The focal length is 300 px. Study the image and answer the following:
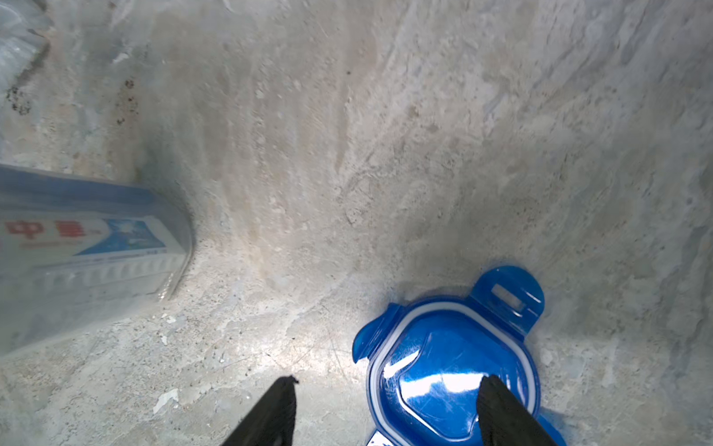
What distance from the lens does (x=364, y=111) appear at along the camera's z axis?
0.554 feet

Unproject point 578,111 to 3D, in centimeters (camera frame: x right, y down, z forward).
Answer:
(11.5, -5.4, 14.5)

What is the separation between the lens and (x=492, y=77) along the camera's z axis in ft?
0.505

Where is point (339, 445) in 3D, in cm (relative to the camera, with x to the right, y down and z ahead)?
(-0.9, 12.0, 17.5)

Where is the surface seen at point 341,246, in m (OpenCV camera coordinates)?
(-0.007, 0.012, 0.172)

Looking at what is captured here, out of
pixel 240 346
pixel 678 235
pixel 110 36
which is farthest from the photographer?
pixel 110 36

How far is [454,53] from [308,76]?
8.3 cm

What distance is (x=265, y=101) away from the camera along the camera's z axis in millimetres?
182

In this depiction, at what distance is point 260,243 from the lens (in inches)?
7.23

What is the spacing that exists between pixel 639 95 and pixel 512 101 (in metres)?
0.062

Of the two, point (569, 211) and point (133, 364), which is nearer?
point (569, 211)

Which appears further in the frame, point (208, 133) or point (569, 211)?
point (208, 133)

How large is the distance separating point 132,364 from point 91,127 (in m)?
0.147

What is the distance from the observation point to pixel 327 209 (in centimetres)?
17.4

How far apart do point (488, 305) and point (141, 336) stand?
216mm

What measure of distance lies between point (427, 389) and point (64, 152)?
0.886 feet

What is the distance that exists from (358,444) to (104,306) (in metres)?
0.148

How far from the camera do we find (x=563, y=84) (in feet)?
0.481

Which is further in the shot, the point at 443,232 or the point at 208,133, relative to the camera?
the point at 208,133

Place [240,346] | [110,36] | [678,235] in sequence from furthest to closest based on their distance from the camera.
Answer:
[110,36] → [240,346] → [678,235]

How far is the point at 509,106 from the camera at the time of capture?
5.99 inches

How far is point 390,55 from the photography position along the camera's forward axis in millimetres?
166

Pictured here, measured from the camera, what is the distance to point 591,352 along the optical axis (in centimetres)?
14.4
